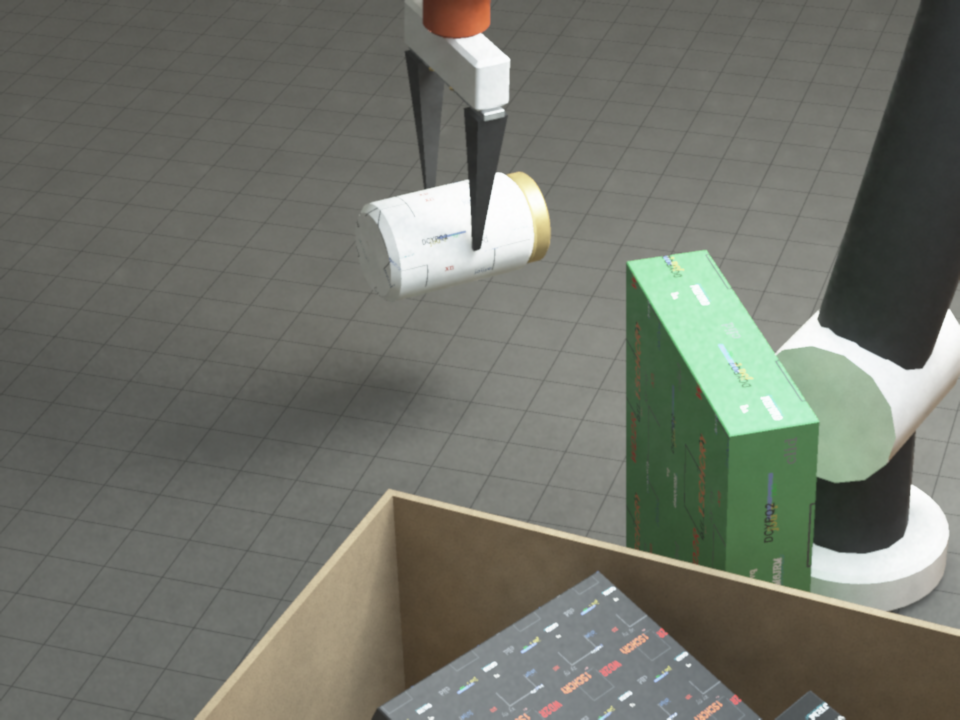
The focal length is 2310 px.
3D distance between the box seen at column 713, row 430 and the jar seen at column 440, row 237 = 43 cm
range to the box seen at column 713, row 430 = 136 cm
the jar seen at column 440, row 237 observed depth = 173 cm
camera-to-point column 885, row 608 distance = 164 cm
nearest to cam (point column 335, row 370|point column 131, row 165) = point column 335, row 370
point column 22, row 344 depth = 200 cm
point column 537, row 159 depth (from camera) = 227 cm
